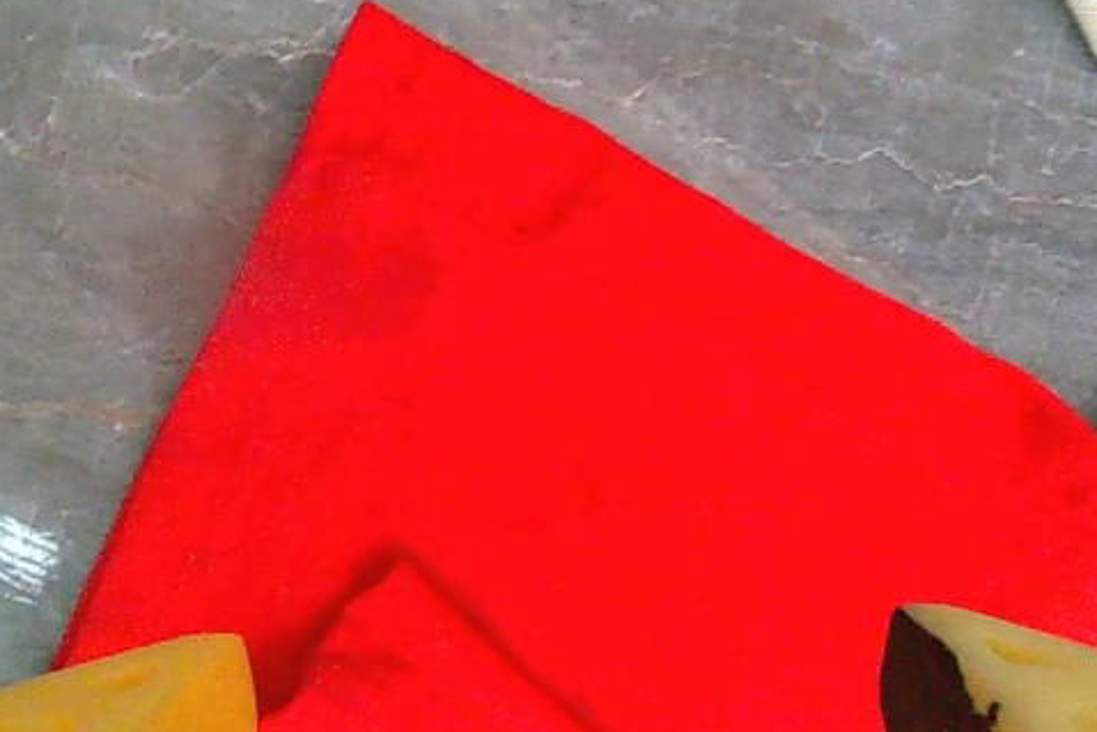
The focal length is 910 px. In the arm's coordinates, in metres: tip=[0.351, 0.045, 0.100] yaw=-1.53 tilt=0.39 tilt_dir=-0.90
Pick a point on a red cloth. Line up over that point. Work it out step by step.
Red cloth: pixel (506, 368)
Where the gripper would land: (425, 407)
Error right in the picture ≈ 0.015 m
Error up in the picture ≈ 0.007 m
Picture right, in the arm's axes = (cos(yaw), sin(yaw)) = (cos(-1.53), sin(-1.53)) = (0.041, -0.999)
Picture up, in the arm's axes = (-sin(yaw), cos(yaw)) = (0.999, 0.041)
Move = error right × picture right + error up × picture up = 0.015 × (0.041, -0.999) + 0.007 × (0.999, 0.041) = (0.008, -0.015) m
Goal = tip + move = (0.351, 0.045) + (0.008, -0.015) = (0.359, 0.030) m
Length of the move = √(0.008² + (-0.015)²) = 0.017 m
Lined up before moving (within 0.02 m)? 0.017 < 0.02, so yes
